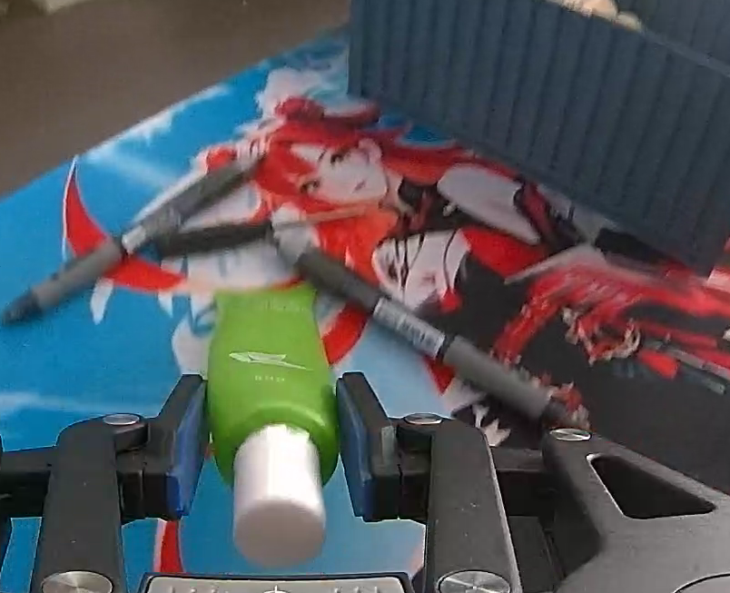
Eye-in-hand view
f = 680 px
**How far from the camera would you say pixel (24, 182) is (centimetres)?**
29 cm

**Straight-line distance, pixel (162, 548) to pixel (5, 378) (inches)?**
3 in

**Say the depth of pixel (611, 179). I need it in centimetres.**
29 cm

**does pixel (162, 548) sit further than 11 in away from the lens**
Nope

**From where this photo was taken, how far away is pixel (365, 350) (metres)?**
0.24 m

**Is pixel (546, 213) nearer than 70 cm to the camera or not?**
Yep

